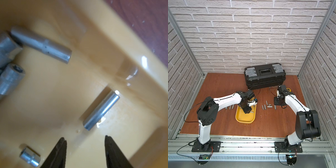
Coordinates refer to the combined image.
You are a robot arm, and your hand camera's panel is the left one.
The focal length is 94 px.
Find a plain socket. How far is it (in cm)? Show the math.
Pixel: (101, 111)
Edges: (85, 128), (115, 93)
Apparent size = sqrt((115 - 85)**2 + (128 - 93)**2) = 46 px
True size ~ 5.1 cm
Depth = focal length * true size / apparent size = 94 * 5.1 / 46 = 10.4 cm
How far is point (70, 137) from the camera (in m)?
0.120
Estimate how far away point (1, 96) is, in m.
0.088
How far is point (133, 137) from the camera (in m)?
0.125
